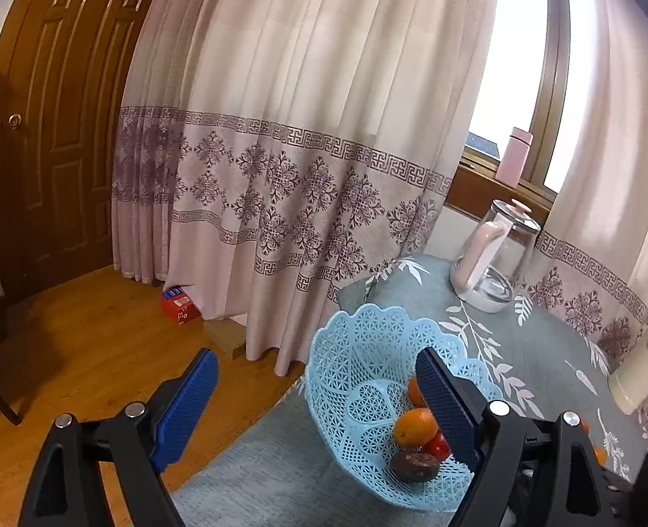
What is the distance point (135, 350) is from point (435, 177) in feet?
4.082

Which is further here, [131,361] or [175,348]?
[175,348]

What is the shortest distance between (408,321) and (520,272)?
0.353m

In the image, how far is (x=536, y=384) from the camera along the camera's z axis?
31.4 centimetres

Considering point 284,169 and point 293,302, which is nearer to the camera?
point 284,169

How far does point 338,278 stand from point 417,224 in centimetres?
27.3

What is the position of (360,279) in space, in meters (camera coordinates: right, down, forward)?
(0.097, 0.044, 0.750)

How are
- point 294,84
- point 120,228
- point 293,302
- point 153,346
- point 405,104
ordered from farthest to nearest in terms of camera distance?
1. point 120,228
2. point 153,346
3. point 293,302
4. point 294,84
5. point 405,104

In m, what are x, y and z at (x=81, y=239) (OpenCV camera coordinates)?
(-1.326, -0.151, 1.118)

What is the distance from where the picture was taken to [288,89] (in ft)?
2.260

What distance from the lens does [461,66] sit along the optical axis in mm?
496

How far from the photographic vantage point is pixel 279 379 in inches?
41.17

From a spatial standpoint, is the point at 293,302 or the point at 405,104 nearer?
the point at 405,104

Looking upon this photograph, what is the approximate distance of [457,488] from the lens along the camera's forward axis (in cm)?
15.1

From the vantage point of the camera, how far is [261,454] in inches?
7.21

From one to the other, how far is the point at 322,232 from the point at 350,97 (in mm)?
370

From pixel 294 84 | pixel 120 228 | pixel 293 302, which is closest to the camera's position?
pixel 294 84

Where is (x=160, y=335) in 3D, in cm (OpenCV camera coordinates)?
(-71.4, 31.1, 105.6)

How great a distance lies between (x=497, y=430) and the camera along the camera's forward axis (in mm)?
59

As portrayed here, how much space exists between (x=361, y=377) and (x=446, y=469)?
0.130 m

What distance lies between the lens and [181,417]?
0.236 feet

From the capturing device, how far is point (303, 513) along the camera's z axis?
0.467ft

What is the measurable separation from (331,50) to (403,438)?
807mm
